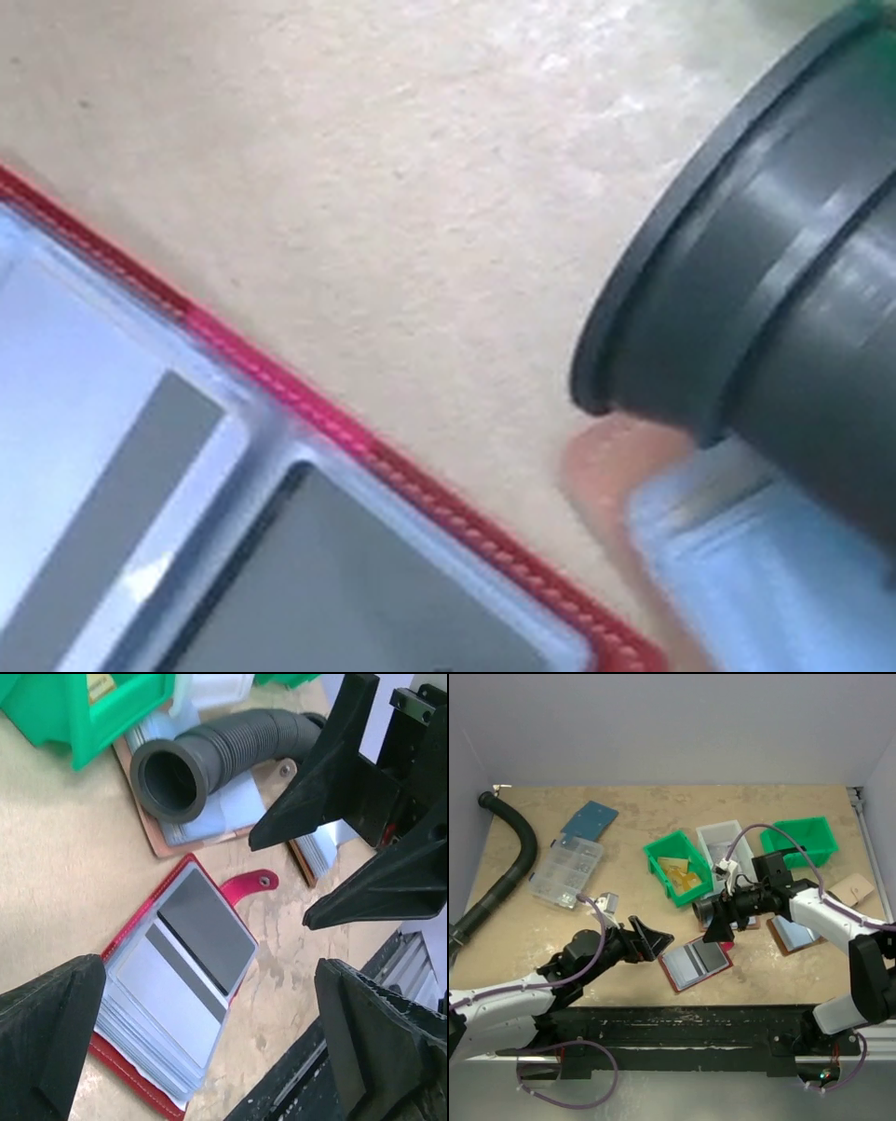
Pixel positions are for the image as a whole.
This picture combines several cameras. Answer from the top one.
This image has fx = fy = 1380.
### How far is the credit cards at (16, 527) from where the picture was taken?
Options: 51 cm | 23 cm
23 cm

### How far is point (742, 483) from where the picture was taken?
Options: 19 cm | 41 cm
19 cm

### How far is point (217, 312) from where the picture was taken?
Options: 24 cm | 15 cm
24 cm

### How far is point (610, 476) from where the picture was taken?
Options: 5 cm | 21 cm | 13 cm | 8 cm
21 cm

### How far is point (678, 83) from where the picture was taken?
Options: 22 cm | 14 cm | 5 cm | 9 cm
22 cm

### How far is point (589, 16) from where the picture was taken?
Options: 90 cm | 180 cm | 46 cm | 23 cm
23 cm

